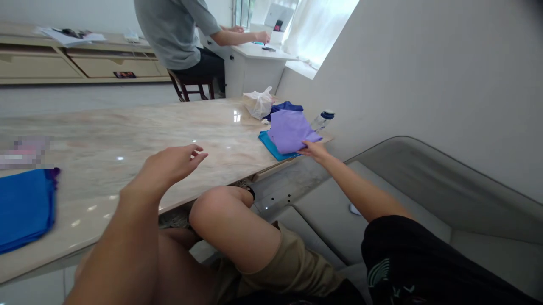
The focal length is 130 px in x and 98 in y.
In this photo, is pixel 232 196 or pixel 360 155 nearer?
pixel 232 196

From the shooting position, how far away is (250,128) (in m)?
0.74

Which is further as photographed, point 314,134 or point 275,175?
point 275,175

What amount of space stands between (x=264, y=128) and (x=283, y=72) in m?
0.82

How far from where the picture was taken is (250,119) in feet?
2.60

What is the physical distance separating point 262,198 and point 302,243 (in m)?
0.57

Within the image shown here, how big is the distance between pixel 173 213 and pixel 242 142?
1.744 feet

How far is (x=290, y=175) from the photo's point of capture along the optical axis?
1139mm

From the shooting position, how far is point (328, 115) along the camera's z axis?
2.084 ft

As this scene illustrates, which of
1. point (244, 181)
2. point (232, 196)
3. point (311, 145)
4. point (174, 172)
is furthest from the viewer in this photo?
point (244, 181)

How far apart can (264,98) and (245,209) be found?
719 mm

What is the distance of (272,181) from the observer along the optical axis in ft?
3.55

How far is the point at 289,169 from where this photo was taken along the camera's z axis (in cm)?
119.9

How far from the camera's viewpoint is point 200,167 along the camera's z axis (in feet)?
1.74

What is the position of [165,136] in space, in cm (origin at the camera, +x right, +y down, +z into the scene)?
(-46.4, -10.2, 59.4)

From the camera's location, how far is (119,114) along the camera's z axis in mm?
629

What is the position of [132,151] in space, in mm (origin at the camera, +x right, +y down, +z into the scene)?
(-517, -7, 497)

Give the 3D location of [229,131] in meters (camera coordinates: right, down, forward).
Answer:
(-0.214, -0.156, 0.703)

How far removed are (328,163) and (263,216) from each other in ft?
2.12

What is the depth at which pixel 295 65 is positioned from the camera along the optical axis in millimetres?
1124

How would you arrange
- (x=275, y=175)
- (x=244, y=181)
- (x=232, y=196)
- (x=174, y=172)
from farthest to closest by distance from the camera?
(x=275, y=175) > (x=244, y=181) > (x=232, y=196) > (x=174, y=172)

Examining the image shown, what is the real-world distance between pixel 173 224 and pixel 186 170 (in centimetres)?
56.9

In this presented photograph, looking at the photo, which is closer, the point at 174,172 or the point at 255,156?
the point at 174,172
